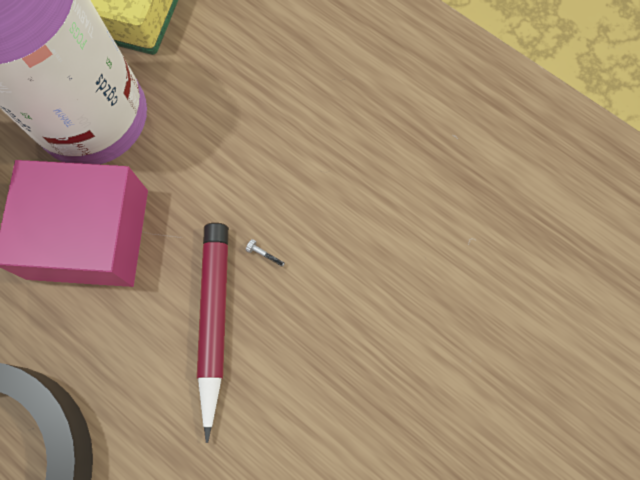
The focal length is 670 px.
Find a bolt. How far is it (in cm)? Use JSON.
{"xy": [260, 251], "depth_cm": 34.9}
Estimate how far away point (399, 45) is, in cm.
38.6
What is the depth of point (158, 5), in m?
0.37
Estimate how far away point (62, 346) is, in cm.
34.4
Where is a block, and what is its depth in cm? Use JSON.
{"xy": [73, 223], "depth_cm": 32.4}
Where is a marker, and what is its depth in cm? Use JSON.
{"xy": [212, 319], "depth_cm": 33.2}
